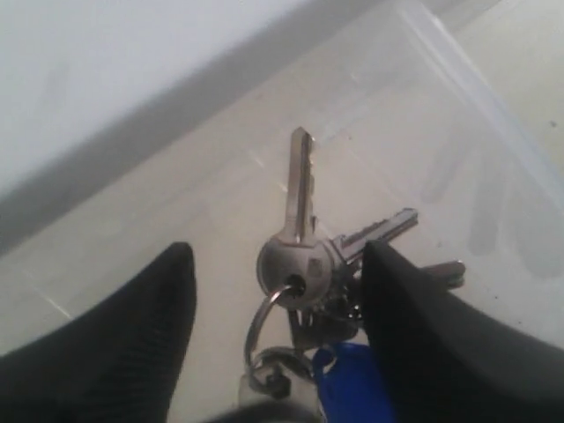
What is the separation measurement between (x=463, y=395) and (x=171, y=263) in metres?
0.073

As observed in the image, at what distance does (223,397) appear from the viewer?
264mm

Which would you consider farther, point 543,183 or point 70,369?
point 543,183

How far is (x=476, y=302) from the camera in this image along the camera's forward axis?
29.0 centimetres

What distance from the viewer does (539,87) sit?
32.5cm

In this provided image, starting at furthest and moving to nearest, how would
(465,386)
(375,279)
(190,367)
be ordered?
(190,367) > (375,279) > (465,386)

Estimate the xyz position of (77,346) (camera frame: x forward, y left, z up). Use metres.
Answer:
(0.072, 0.033, -0.025)

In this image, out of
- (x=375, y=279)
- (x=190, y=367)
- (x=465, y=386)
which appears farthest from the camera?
(x=190, y=367)

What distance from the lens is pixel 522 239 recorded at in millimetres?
301

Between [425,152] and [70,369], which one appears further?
[425,152]

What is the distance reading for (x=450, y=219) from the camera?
0.300 m

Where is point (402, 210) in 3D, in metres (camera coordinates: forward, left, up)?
(0.291, -0.082, -0.012)

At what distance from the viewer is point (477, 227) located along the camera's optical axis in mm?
300

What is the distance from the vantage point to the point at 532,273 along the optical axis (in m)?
0.297

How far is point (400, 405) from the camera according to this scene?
0.099m

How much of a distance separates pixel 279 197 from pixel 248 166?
0.099 ft

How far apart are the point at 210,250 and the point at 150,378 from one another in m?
0.186

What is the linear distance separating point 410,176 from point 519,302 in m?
0.109

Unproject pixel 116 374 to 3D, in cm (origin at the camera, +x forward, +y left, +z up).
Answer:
(7.7, 2.9, -3.2)

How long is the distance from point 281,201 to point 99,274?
0.403ft

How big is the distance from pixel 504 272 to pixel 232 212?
0.188m

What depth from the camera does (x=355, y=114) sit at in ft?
1.011

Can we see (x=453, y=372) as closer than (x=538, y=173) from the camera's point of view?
Yes
